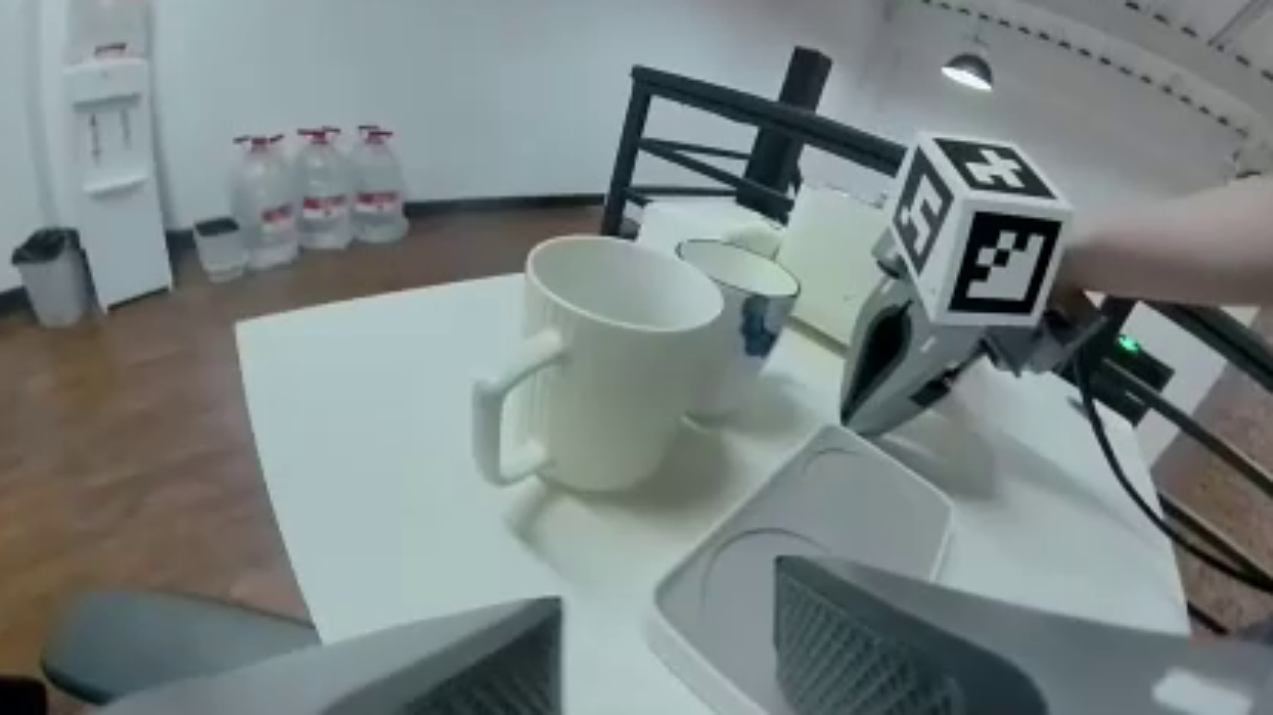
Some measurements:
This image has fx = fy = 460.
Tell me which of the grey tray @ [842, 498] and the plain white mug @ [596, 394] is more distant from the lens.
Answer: Given the grey tray @ [842, 498] and the plain white mug @ [596, 394], the farther one from the lens is the grey tray.
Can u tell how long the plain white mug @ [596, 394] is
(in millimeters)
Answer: Lengthwise, the plain white mug @ [596, 394] comes in at around 114 mm.
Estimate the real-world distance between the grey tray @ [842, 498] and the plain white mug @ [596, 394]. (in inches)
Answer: Going straight from the grey tray @ [842, 498] to the plain white mug @ [596, 394] covers 5.5 in.
